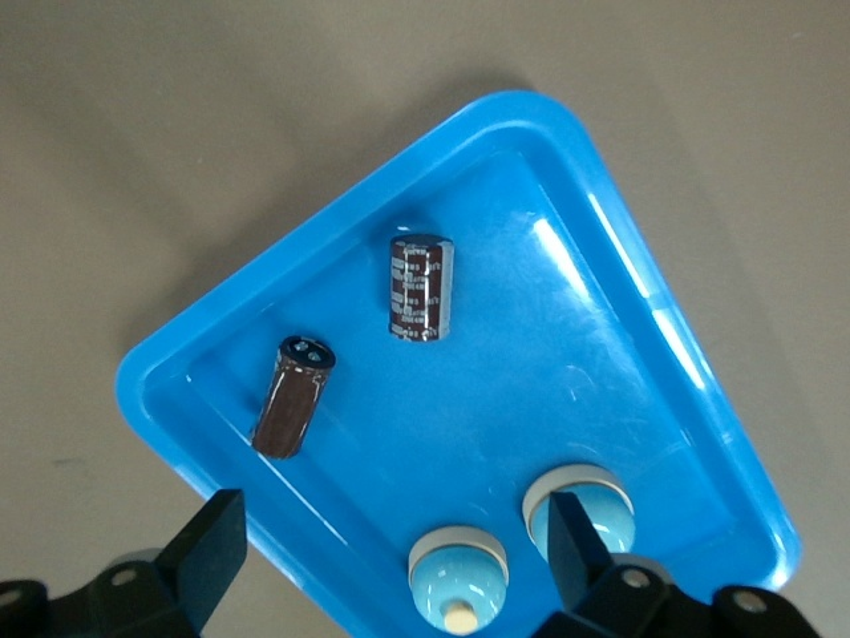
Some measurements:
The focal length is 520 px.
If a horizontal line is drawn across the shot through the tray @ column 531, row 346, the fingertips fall below it.
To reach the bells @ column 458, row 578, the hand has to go right.
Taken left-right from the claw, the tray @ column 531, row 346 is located 6 cm to the right.
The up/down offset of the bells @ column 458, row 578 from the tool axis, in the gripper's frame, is 10 cm down.
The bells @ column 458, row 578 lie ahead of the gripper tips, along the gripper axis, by 13 cm.
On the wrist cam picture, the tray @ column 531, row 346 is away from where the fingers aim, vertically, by 4 cm up.
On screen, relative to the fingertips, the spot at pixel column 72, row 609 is lower.
